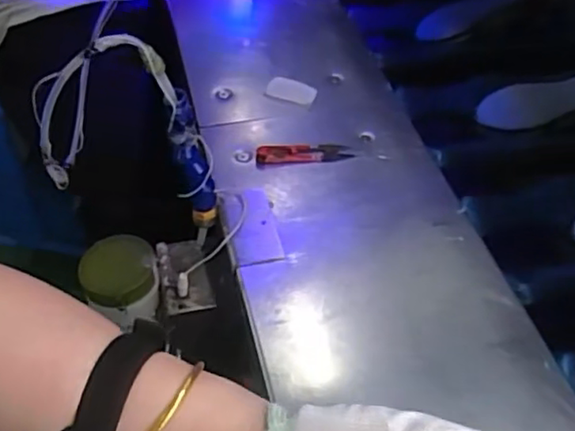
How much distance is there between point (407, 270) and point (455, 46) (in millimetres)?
448

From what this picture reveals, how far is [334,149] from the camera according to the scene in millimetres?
663

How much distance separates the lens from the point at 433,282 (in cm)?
56.8

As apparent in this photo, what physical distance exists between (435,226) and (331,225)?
3.86 inches

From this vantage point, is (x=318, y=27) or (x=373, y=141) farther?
(x=318, y=27)

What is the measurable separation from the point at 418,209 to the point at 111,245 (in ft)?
0.972

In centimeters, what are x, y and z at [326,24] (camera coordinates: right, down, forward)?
(5.0, -25.0, 81.6)

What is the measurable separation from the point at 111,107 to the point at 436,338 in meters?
0.542

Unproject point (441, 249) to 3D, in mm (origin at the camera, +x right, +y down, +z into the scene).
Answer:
(140, 30, 593)

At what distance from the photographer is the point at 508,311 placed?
1.856 ft

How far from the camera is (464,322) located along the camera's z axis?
1.797 feet

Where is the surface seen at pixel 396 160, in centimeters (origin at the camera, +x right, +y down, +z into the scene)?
(11.3, -5.8, 66.8)

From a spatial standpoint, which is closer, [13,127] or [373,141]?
[373,141]

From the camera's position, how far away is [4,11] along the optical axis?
2.856ft

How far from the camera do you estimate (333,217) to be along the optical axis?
61.1 centimetres

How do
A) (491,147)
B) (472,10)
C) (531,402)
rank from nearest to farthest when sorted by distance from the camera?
(531,402) → (491,147) → (472,10)

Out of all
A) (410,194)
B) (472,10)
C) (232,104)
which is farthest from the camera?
(472,10)

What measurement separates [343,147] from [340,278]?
0.163m

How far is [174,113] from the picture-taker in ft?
1.673

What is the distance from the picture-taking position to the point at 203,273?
0.617 meters

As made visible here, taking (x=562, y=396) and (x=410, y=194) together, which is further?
(x=410, y=194)

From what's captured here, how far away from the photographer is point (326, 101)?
72.4 centimetres

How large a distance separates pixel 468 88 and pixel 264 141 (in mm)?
297
